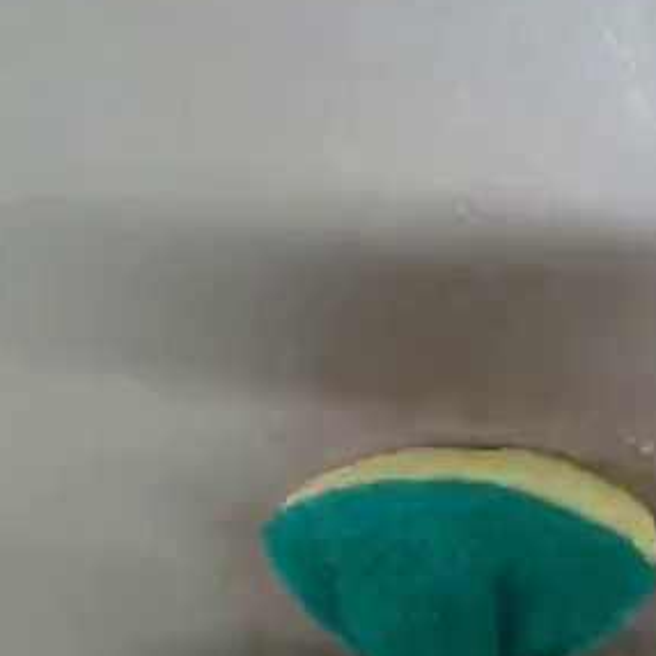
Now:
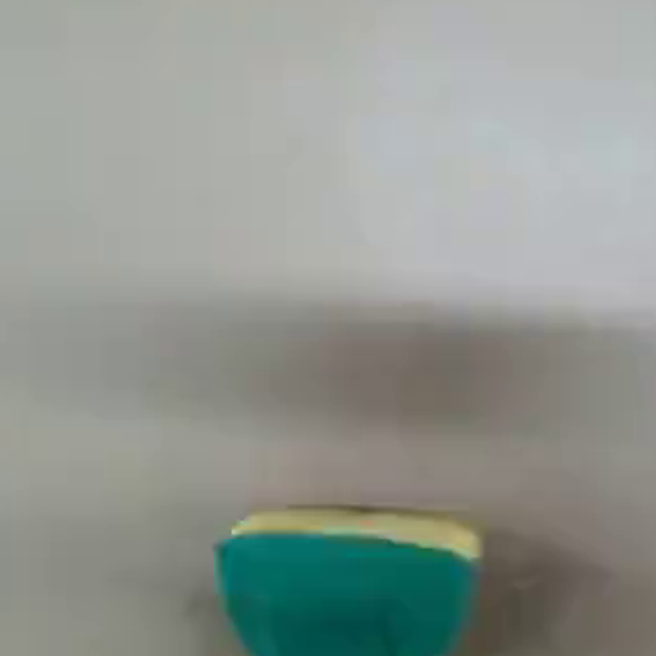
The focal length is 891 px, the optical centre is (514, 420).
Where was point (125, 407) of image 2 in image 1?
[117, 214]
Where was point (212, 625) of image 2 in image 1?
[241, 558]
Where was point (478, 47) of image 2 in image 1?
out of view
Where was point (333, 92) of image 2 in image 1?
out of view
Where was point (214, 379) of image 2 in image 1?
[256, 174]
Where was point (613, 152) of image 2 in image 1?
out of view
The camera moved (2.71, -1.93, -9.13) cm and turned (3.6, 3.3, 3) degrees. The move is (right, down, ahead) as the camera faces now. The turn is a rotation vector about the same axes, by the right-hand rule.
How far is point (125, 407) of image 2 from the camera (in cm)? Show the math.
Match in image 1: (117, 214)
Lens distortion: small
Without the rotation = (117, 214) rotated by (-3.6, -3.3, -3) degrees = (50, 290)
Disparity in y = 290 - 407 = -117 px
Pixels from centre = 290 - 420 = -130 px
Depth = (focal length * move down - pixels from centre * move ahead) / disparity = (891 * (-1.93) - (-130) * (-9.13)) / (-117) = (-1719.63 - 1186.9) / (-117) = -2906.53 / (-117) = 24.8 cm
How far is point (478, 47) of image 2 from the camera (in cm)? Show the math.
Match in image 1: out of view, so can't triangulate
Estimated depth ~ 22.9 cm
